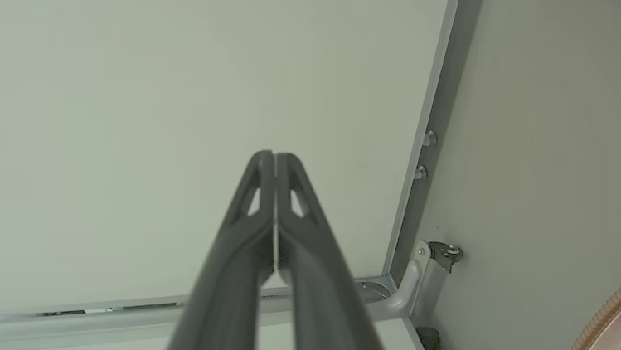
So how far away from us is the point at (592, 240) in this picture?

Its depth is about 59.2 centimetres.

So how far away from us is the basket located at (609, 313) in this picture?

Its depth is about 39.9 centimetres.

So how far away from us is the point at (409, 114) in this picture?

Its depth is about 83.1 centimetres.

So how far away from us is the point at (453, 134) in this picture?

Its depth is about 88.3 centimetres.

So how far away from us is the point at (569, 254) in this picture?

Its depth is about 63.4 centimetres.

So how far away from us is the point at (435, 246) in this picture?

Its depth is about 88.0 centimetres.

